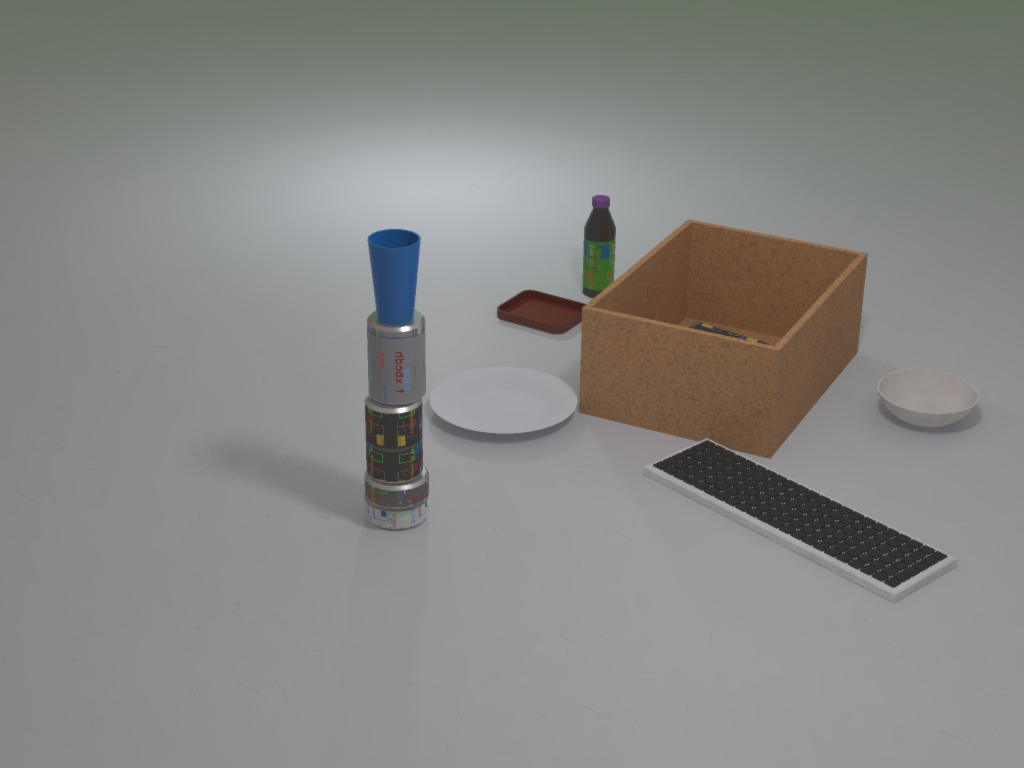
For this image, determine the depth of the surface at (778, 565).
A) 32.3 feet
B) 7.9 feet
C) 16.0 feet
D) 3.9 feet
B) 7.9 feet
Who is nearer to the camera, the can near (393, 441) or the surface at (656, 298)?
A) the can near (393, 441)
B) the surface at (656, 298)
A) the can near (393, 441)
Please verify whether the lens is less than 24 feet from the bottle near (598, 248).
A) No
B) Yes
B) Yes
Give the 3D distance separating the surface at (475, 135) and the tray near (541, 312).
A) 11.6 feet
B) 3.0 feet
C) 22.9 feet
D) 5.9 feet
B) 3.0 feet
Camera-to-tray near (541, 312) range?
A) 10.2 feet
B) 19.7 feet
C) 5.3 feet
A) 10.2 feet
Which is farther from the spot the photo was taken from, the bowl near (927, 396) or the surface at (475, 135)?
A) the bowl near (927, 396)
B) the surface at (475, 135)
B) the surface at (475, 135)
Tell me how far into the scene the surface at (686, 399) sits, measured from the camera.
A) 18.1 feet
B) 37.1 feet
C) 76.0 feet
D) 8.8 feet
D) 8.8 feet
